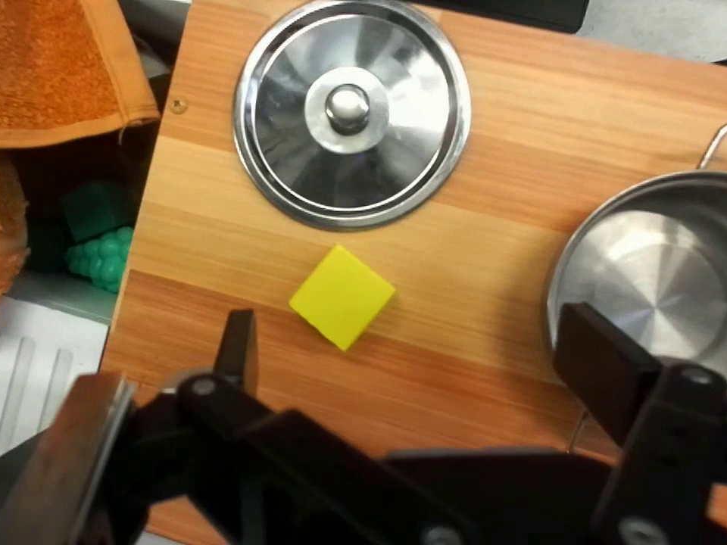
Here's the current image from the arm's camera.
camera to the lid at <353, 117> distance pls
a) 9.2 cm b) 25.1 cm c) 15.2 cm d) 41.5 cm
b) 25.1 cm
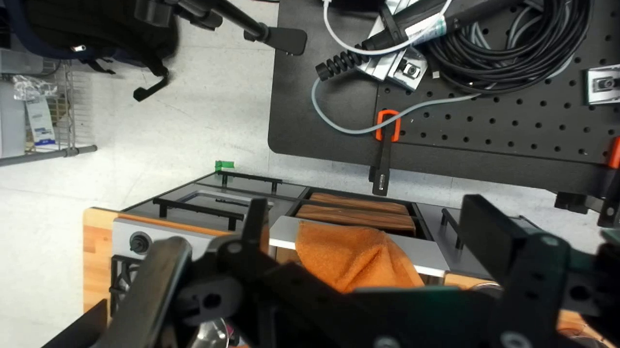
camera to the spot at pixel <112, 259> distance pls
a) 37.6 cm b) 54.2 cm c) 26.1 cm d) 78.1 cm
d) 78.1 cm
